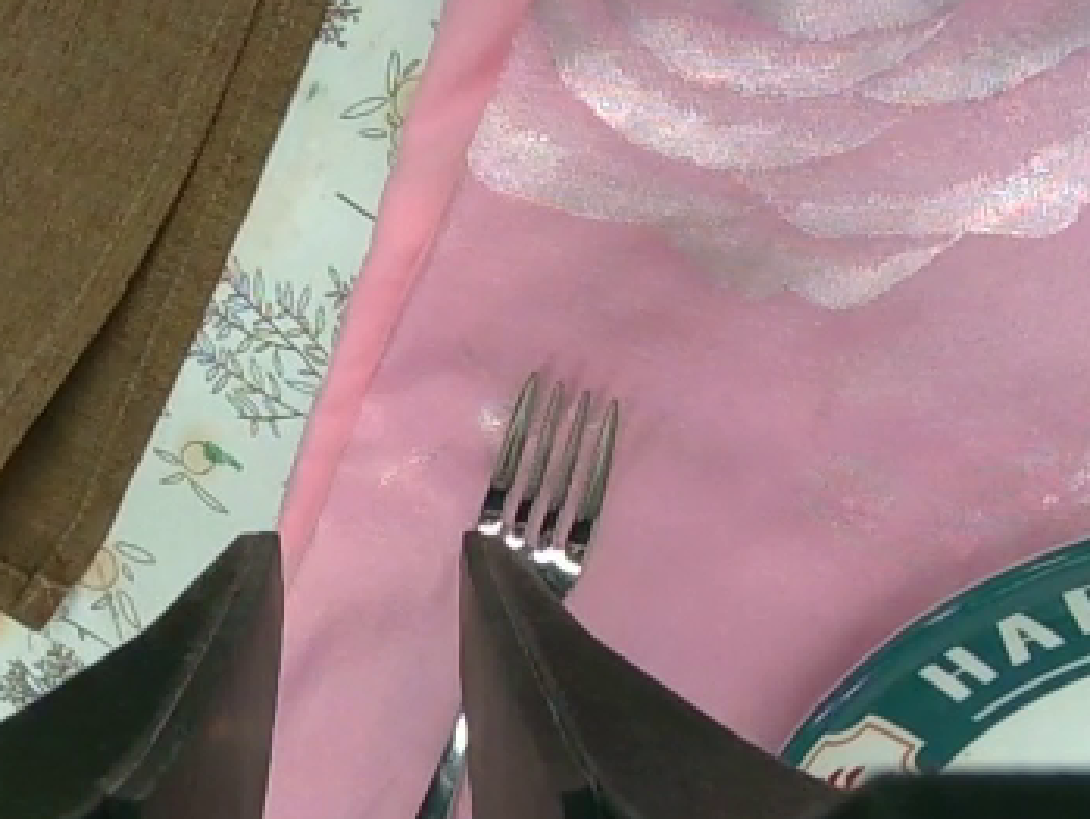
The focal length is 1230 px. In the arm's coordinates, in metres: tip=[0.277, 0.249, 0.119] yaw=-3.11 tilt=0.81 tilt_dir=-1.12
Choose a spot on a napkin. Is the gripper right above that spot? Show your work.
Napkin: at (888, 123)
Spot straight below the gripper: (570, 434)
Error right in the picture ≈ 0.053 m
Error up in the picture ≈ 0.057 m
Picture right, in the arm's axes = (cos(yaw), sin(yaw)) = (cos(-3.11), sin(-3.11)) = (-1.000, -0.032)
Picture up, in the arm's axes = (-sin(yaw), cos(yaw)) = (0.032, -1.000)
Move = error right × picture right + error up × picture up = 0.053 × (-1.000, -0.032) + 0.057 × (0.032, -1.000) = (-0.051, -0.059) m
Target = tip + move = (0.277, 0.249) + (-0.051, -0.059) = (0.226, 0.190) m
Length of the move = √((-0.051)² + (-0.059)²) = 0.078 m
Lined up (within 0.02 m)? 0.078 ≥ 0.02, so no
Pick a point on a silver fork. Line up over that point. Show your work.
Silver fork: at (548, 539)
Spot straight below the gripper: (570, 434)
Error right in the picture ≈ -0.005 m
Error up in the picture ≈ -0.022 m
Picture right, in the arm's axes = (cos(yaw), sin(yaw)) = (cos(-3.11), sin(-3.11)) = (-1.000, -0.032)
Picture up, in the arm's axes = (-sin(yaw), cos(yaw)) = (0.032, -1.000)
Move = error right × picture right + error up × picture up = -0.005 × (-1.000, -0.032) + (-0.022) × (0.032, -1.000) = (0.004, 0.022) m
Target = tip + move = (0.277, 0.249) + (0.004, 0.022) = (0.281, 0.271) m
Length of the move = √(0.004² + 0.022²) = 0.022 m
Already lined up (within 0.02 m)? 0.022 ≥ 0.02, so no
